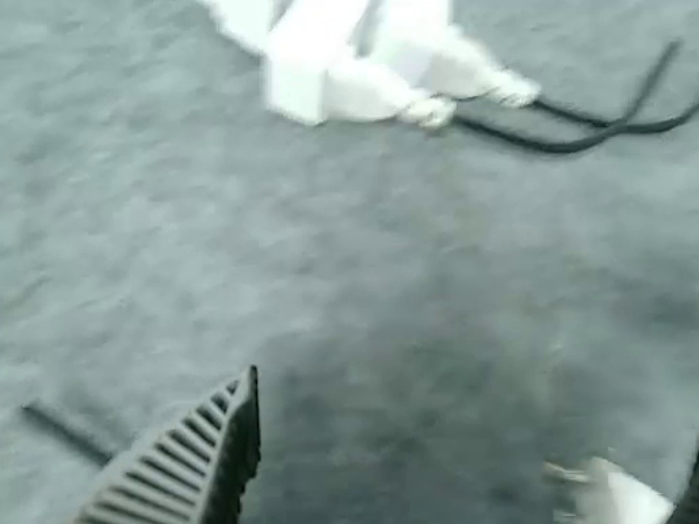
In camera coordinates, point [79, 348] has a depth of 13.5 centimeters.
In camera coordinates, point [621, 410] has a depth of 15.7 centimeters.
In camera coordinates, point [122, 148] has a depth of 14.9 centimeters.
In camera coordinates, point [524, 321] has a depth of 15.8 centimeters.
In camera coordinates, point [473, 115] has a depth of 17.0 centimeters.
